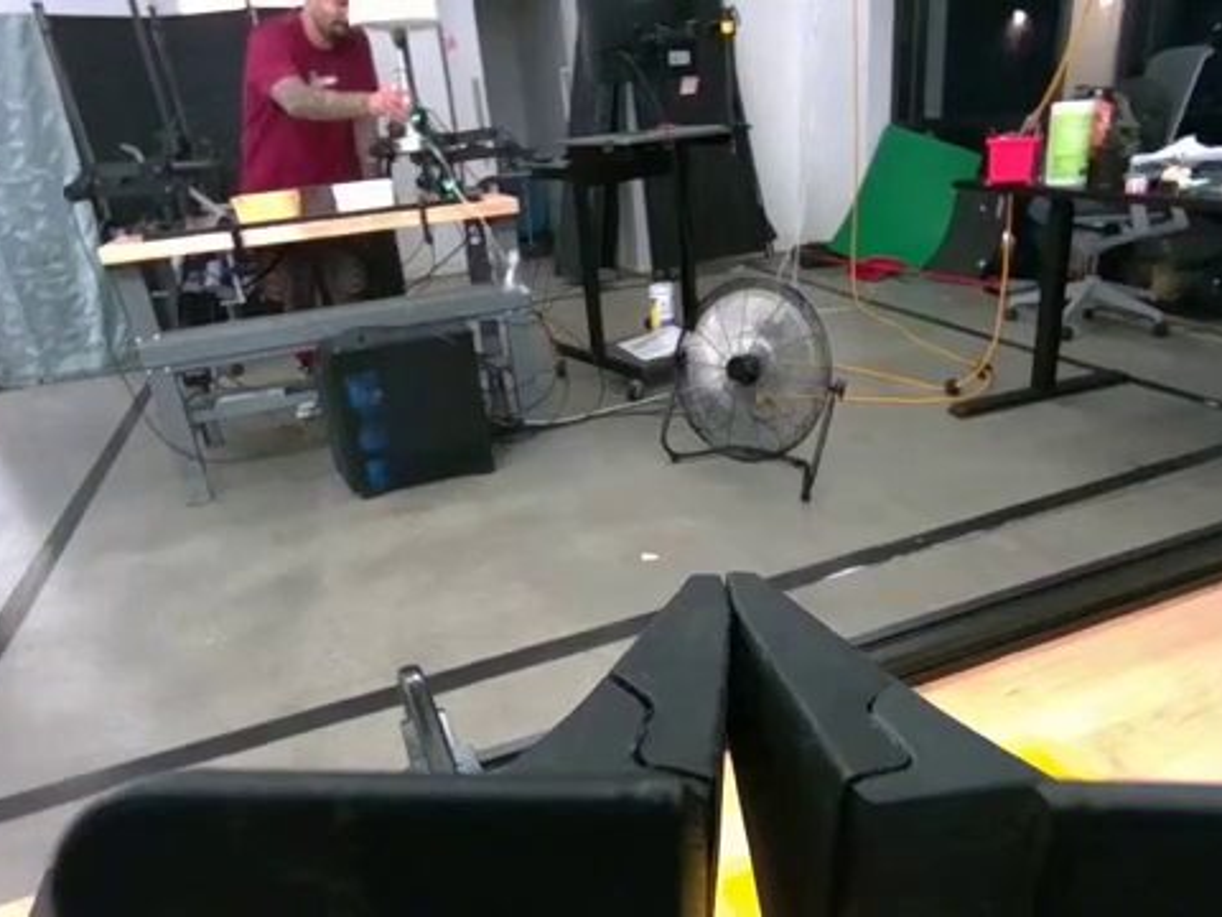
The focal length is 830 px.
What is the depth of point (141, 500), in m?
2.666
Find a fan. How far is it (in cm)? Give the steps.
Location: (754, 383)
Opposite edges: (734, 457), (787, 284)
Size in pixels = √((787 − 734)² + (457 − 284)²) = 181 px
True size ≈ 51.4 cm
Distance from the camera = focal length × true size / size in pixels = 830 × 51.4 / 181 = 235.7 cm
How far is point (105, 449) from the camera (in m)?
3.138
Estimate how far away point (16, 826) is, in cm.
143.5
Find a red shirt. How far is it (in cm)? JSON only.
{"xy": [296, 151], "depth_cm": 255.5}
